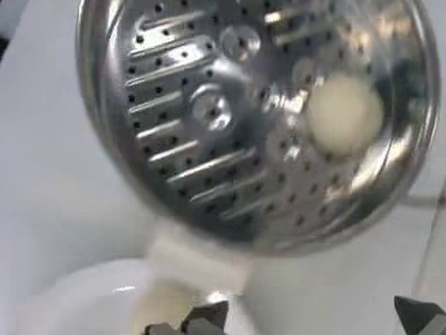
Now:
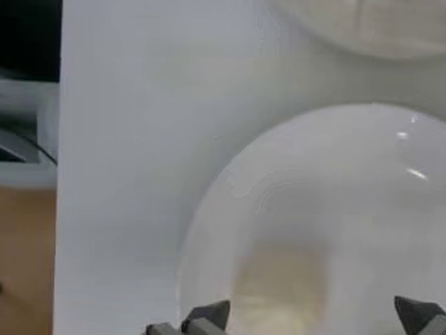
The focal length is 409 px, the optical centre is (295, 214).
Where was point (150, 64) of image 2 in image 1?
[29, 184]
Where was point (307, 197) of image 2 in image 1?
[117, 310]
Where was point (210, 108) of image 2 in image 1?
[65, 227]
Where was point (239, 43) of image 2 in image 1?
[102, 188]
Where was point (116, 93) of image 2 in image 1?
out of view
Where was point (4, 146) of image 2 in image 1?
out of view
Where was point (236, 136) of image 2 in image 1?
[79, 253]
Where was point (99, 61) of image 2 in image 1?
out of view
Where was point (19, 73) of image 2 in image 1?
out of view
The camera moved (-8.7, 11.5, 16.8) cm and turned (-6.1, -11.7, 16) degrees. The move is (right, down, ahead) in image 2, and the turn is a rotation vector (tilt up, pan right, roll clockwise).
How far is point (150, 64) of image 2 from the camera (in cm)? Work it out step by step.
Same point in image 1: (29, 184)
Lens distortion: small
Without the rotation = (29, 184) rotated by (6.1, 11.7, -16) degrees = (130, 202)
Shift in y = 202 - 64 = 138 px
Pixels from centre = 202 - 214 = -12 px
Depth = (focal length * move down - pixels from centre * move ahead) / shift = (409 * 11.5 - (-12) * 16.8) / 138 = (4703.5 - (-201.6)) / 138 = 4905.1 / 138 = 35.5 cm
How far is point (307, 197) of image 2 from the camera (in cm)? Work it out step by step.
Same point in image 1: (117, 310)
Lens distortion: small
Without the rotation = (117, 310) rotated by (6.1, 11.7, -16) degrees = (236, 292)
Shift in y = 292 - 197 = 95 px
Pixels from centre = 292 - 214 = 78 px
Depth = (focal length * move down - pixels from centre * move ahead) / shift = (409 * 11.5 - 78 * 16.8) / 95 = (4703.5 - 1310.4) / 95 = 3393.1 / 95 = 35.7 cm
